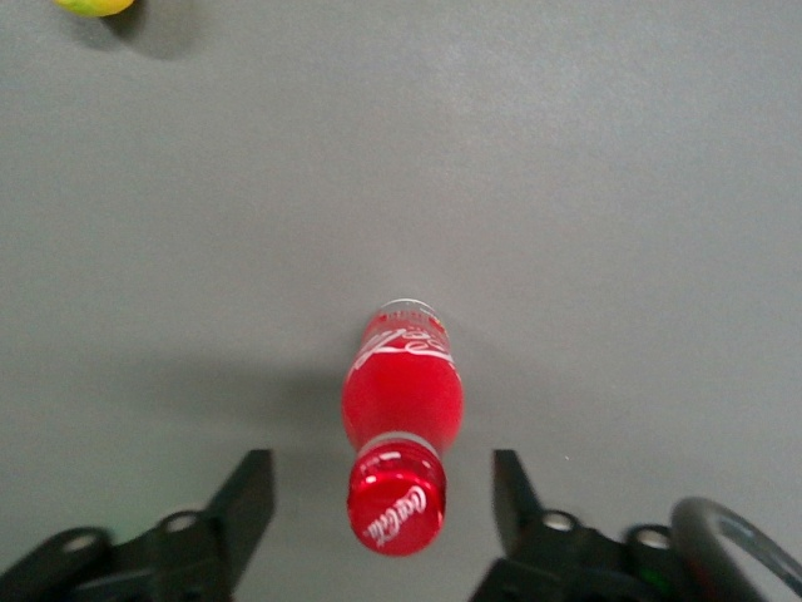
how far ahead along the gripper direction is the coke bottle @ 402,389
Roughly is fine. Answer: 1 in
